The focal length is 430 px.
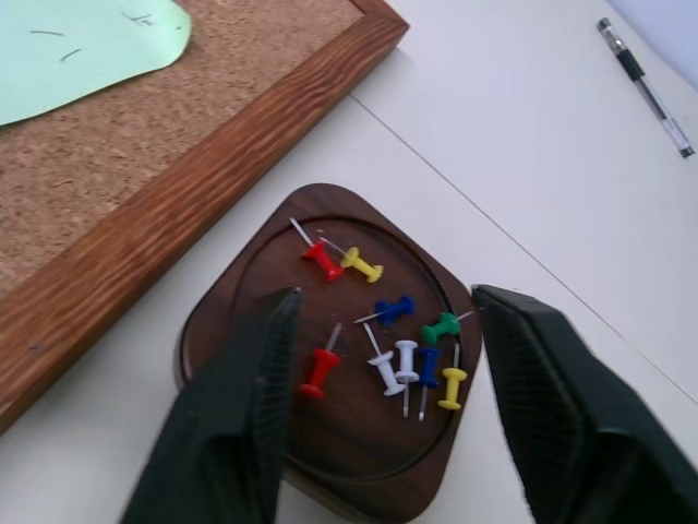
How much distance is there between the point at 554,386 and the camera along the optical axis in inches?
2.53

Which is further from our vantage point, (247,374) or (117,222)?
(117,222)

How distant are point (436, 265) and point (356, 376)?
60mm

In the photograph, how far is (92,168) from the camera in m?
0.113

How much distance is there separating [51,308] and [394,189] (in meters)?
0.135

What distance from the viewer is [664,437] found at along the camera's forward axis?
5.9 centimetres

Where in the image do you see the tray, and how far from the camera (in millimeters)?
(327, 370), 127 millimeters

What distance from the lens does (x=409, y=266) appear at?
0.536 ft

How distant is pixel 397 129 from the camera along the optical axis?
20.4 centimetres

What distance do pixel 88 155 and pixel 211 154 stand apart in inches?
1.28

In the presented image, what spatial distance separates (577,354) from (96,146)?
124 mm

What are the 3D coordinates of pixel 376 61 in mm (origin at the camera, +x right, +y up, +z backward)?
(15, 91, -193)

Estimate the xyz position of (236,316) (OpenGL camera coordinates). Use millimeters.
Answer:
(-30, -15, -118)

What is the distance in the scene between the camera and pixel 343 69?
17.3 centimetres

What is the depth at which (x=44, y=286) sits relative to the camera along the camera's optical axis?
0.096 metres

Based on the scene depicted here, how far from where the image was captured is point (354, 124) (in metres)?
0.187

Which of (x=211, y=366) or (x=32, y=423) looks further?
(x=32, y=423)
